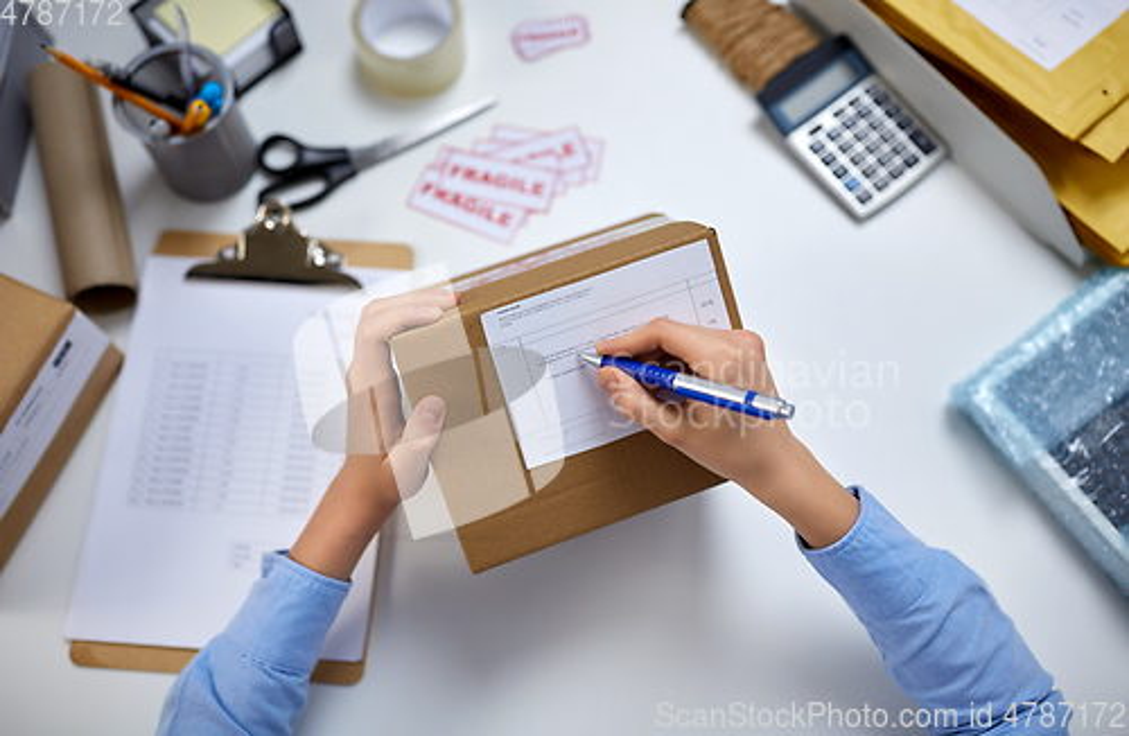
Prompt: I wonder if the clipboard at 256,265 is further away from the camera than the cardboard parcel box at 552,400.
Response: Yes

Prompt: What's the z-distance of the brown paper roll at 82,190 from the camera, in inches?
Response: Looks like 27.6 in.

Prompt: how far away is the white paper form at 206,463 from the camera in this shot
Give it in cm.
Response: 67.2 cm or so.

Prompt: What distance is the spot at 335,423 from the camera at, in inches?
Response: Looks like 25.7 in.

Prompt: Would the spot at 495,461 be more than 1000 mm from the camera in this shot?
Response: No

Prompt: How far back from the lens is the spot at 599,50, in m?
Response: The camera is 0.762 m from the spot at 599,50.

